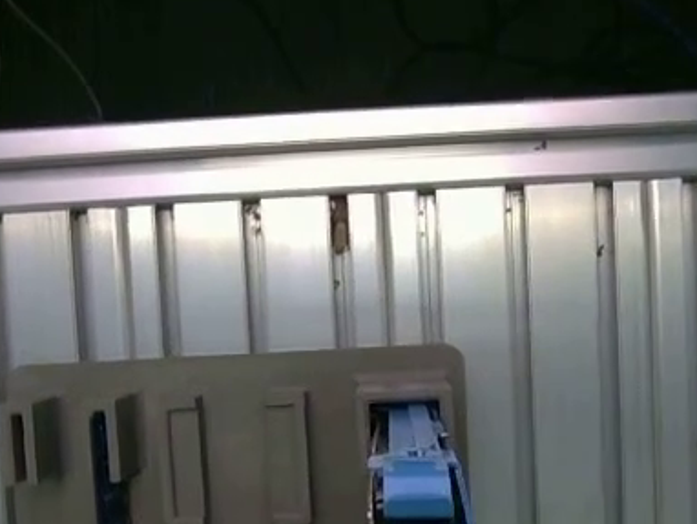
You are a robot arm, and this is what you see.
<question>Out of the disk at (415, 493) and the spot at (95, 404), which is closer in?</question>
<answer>The disk at (415, 493).</answer>
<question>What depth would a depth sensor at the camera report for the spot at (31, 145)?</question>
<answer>338 millimeters.</answer>
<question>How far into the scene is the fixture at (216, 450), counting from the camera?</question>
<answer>320 millimeters.</answer>
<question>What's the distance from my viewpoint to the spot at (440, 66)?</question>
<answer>1088 millimeters.</answer>
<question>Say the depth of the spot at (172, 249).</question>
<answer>338 millimeters.</answer>
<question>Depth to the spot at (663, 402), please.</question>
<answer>319 millimeters.</answer>
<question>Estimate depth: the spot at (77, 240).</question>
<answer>341 millimeters.</answer>
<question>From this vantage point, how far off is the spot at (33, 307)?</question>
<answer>337 millimeters.</answer>
